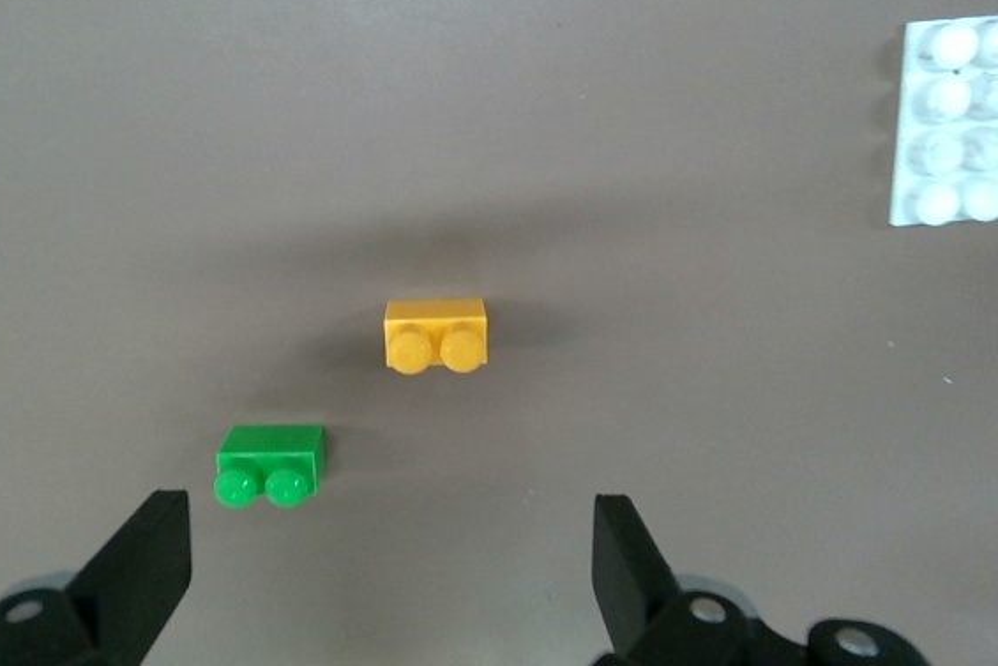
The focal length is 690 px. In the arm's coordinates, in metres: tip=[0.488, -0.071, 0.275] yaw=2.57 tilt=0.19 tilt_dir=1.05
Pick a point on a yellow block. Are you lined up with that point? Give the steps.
Yellow block: at (442, 331)
Going straight down, the gripper lands at: (416, 227)
Gap right in the picture ≈ 0.015 m
Gap up in the picture ≈ -0.056 m
Picture right, in the arm's axes = (cos(yaw), sin(yaw)) = (cos(2.57), sin(2.57)) = (-0.841, 0.541)
Picture up, in the arm's axes = (-sin(yaw), cos(yaw)) = (-0.541, -0.841)
Move = gap right · picture right + gap up · picture up = 0.015 · (-0.841, 0.541) + (-0.056) · (-0.541, -0.841) = (0.018, 0.055) m
Target = tip + move = (0.488, -0.071) + (0.018, 0.055) = (0.506, -0.016) m
Length of the move = √(0.018² + 0.055²) = 0.058 m
Lined up (within 0.02 m)? 0.058 ≥ 0.02, so no
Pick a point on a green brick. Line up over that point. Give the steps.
Green brick: at (274, 461)
Going straight down, the gripper lands at: (416, 227)
Gap right in the picture ≈ -0.093 m
Gap up in the picture ≈ -0.142 m
Picture right, in the arm's axes = (cos(yaw), sin(yaw)) = (cos(2.57), sin(2.57)) = (-0.841, 0.541)
Picture up, in the arm's axes = (-sin(yaw), cos(yaw)) = (-0.541, -0.841)
Move = gap right · picture right + gap up · picture up = -0.093 · (-0.841, 0.541) + (-0.142) · (-0.541, -0.841) = (0.155, 0.069) m
Target = tip + move = (0.488, -0.071) + (0.155, 0.069) = (0.643, -0.002) m
Length of the move = √(0.155² + 0.069²) = 0.170 m
Already lined up (within 0.02 m)? 0.170 ≥ 0.02, so no
